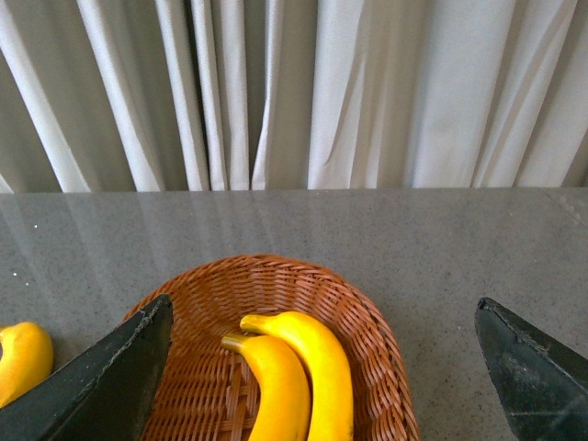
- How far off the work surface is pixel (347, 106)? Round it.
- Its height is 15 cm.
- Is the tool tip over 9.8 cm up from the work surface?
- Yep
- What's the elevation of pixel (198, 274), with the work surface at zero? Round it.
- Its height is 6 cm.
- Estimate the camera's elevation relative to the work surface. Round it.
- It's 30 cm up.
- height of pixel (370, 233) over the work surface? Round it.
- Its height is 0 cm.
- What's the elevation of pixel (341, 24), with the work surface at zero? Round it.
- It's 26 cm up.
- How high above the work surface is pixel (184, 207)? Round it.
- It's 0 cm up.
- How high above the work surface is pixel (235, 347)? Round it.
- It's 3 cm up.
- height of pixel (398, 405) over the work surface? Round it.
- Its height is 6 cm.
